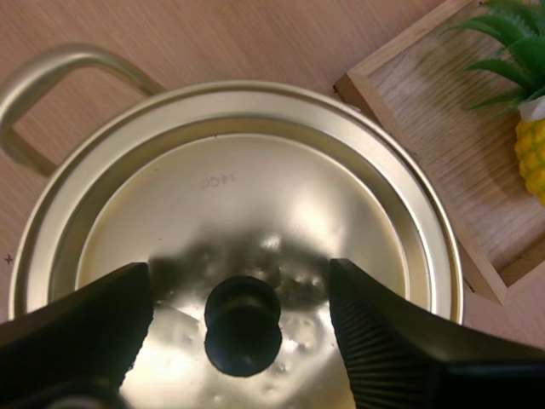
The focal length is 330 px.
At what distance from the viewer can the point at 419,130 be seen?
0.20 meters

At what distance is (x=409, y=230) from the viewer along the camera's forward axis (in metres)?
0.13

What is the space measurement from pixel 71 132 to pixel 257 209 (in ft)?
0.44

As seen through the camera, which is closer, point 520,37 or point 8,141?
point 8,141

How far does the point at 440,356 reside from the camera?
55 mm

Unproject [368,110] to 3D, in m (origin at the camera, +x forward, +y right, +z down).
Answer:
(0.183, 0.050, -0.052)

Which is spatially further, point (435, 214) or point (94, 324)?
point (435, 214)

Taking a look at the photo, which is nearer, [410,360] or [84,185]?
[410,360]

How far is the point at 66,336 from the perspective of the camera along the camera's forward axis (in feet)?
0.25

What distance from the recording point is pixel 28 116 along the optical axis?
186 millimetres

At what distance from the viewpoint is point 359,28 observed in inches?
7.84

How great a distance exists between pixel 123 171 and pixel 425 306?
13.0 centimetres

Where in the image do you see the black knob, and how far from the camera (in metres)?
(242,325), 0.099 metres

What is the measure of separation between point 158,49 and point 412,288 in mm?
186

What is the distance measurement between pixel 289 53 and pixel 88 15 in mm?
117

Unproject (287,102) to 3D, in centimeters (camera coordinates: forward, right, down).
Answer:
(12.2, 0.3, -3.7)

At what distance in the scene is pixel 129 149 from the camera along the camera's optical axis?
0.12 metres

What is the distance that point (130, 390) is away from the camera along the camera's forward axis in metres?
0.13
